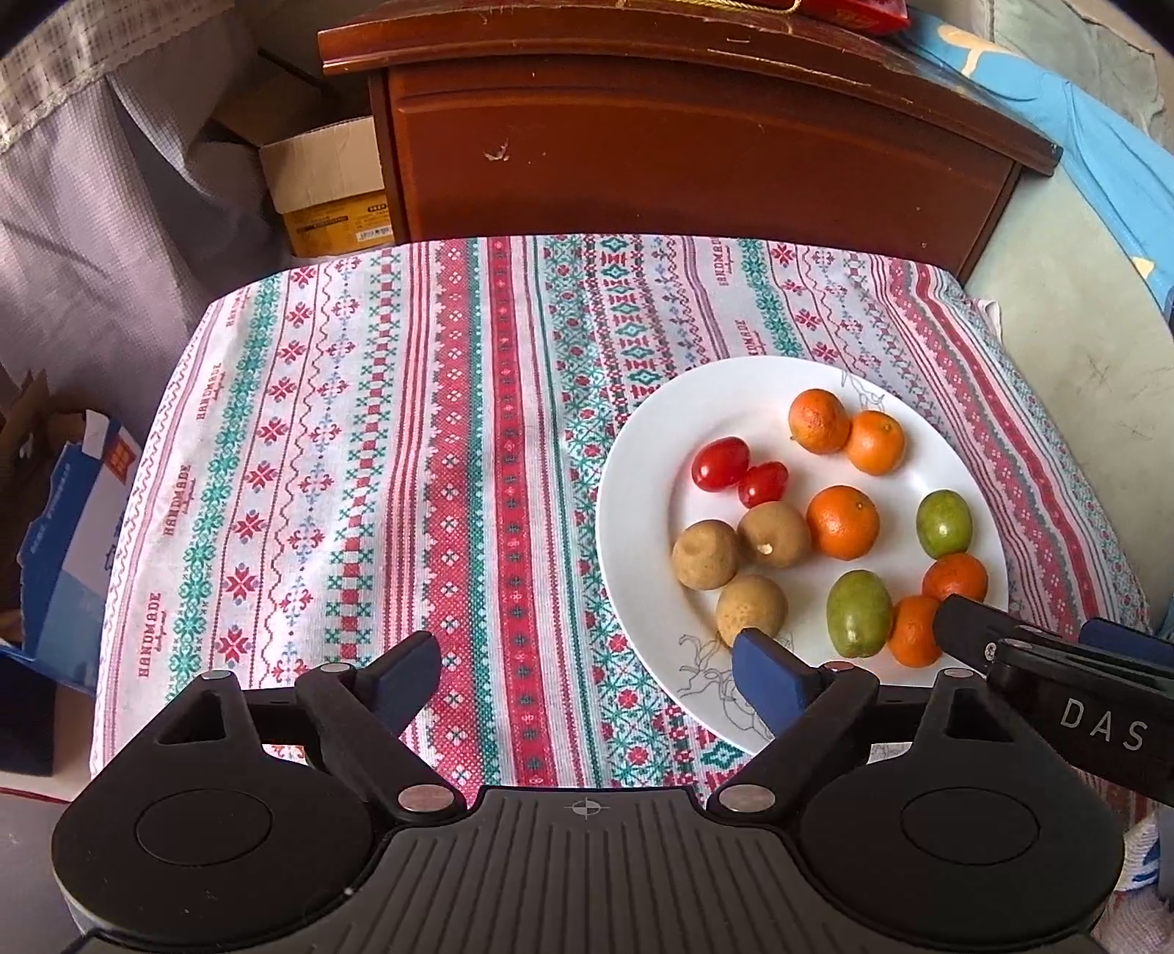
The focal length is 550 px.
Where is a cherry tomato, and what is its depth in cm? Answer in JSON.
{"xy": [719, 465], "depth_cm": 22.7}
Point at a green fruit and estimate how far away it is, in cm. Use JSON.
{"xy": [858, 601], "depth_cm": 19.0}
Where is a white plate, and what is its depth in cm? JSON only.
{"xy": [650, 498], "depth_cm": 22.8}
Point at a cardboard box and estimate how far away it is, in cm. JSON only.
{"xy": [323, 177], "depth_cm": 36.3}
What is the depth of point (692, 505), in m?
0.233
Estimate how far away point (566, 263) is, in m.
0.306
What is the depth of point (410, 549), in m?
0.220
